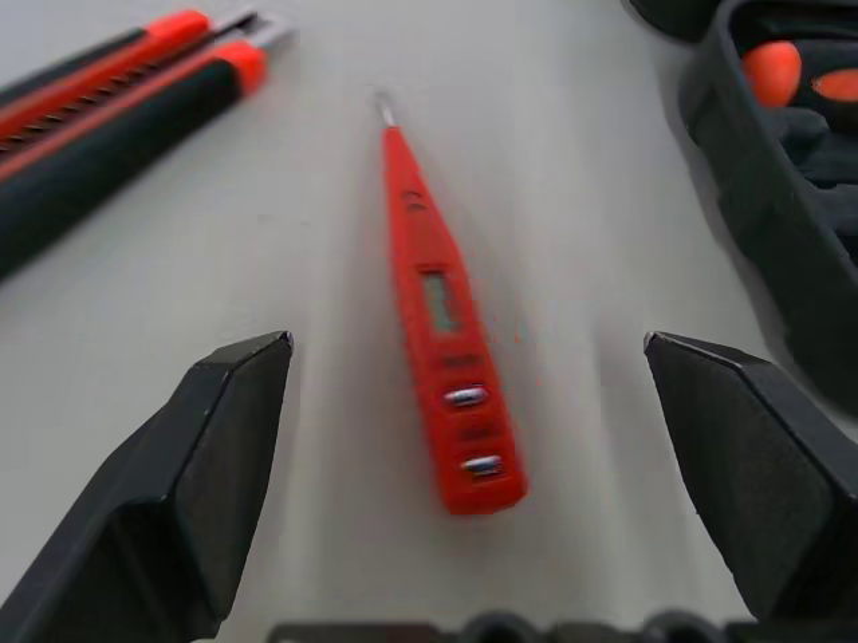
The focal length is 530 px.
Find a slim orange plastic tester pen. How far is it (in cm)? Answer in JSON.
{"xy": [443, 382], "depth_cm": 11.1}
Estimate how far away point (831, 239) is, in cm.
12.4
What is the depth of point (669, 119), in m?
0.182
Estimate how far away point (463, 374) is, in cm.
11.2
